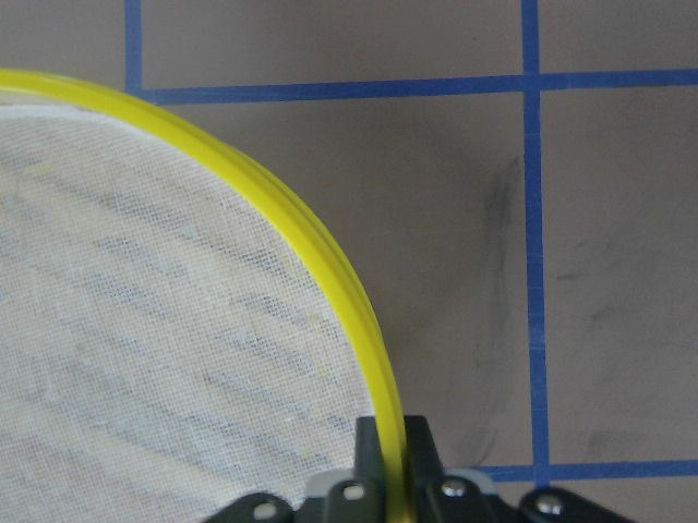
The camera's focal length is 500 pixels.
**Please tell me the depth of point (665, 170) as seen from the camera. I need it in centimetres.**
The distance from the camera to point (665, 170) is 30.1 cm.

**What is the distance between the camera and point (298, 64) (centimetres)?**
The depth of point (298, 64) is 30.2 cm.

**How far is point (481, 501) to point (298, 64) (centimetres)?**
The distance separating point (481, 501) and point (298, 64) is roughly 26.4 cm.

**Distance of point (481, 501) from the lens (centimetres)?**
Seen from the camera, point (481, 501) lies at a depth of 10.8 cm.

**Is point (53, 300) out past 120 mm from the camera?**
yes

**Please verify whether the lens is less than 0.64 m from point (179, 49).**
yes

